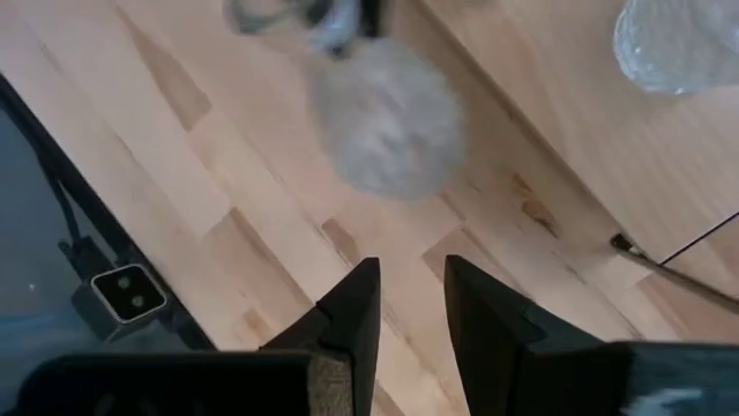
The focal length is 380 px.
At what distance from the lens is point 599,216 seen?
24.5 cm

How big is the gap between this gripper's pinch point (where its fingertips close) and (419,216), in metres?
0.16

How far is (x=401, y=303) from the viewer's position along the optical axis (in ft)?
0.91

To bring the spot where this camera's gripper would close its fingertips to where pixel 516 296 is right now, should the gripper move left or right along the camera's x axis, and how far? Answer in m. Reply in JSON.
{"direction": "right", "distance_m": 0.019}

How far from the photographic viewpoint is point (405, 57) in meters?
0.26

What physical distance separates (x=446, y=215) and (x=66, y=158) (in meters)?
0.33

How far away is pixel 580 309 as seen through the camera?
0.833 feet

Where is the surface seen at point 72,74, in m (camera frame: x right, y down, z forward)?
(-0.258, -0.114, 0.315)

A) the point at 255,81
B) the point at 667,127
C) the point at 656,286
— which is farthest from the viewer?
the point at 255,81

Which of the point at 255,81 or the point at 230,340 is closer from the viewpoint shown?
the point at 255,81

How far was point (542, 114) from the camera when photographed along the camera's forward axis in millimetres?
205

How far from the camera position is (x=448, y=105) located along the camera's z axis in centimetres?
25.7

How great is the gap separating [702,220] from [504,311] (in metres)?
0.19

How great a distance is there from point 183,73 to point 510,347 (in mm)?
319

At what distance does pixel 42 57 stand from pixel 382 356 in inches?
14.96

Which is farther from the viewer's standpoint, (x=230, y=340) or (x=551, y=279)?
(x=230, y=340)

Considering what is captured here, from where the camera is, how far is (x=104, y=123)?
31.3 cm

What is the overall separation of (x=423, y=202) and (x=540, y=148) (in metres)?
0.09

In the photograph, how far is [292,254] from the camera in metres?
0.29

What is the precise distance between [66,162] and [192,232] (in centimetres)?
13.6

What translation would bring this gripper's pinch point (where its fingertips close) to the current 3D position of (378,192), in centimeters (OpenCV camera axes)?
(-0.9, -3.1, 16.4)

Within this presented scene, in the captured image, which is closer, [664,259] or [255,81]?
[664,259]

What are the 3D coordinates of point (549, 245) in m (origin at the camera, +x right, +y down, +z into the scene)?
(0.117, 0.024, 0.254)

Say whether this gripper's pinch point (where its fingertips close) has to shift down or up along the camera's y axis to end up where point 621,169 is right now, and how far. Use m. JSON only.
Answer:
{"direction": "up", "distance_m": 0.040}

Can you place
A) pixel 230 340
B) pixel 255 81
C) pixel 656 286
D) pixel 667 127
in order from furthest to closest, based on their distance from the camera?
pixel 230 340, pixel 255 81, pixel 656 286, pixel 667 127

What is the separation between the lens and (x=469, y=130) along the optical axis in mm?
256

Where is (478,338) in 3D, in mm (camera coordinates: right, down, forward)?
(21, 26, 76)
